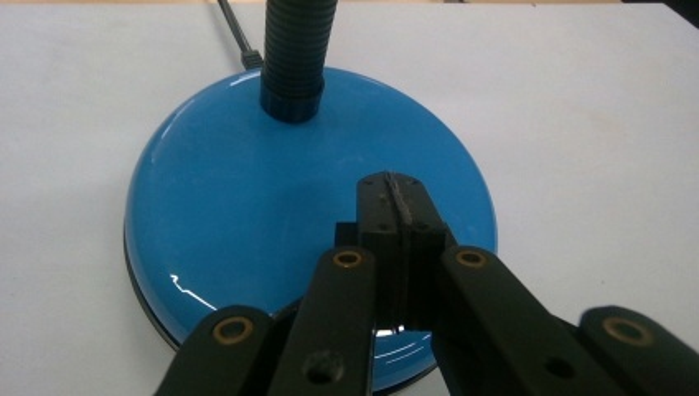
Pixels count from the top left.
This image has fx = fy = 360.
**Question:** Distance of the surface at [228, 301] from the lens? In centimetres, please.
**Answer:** 10.2 cm

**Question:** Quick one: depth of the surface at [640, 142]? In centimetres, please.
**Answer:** 23.3 cm

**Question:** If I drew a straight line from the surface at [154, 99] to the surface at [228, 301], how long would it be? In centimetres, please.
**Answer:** 11.5 cm

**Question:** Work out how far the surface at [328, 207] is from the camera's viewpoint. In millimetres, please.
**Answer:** 124 mm

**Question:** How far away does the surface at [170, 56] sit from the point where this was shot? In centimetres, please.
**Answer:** 18.5 cm

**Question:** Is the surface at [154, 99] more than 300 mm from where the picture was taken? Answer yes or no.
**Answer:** no

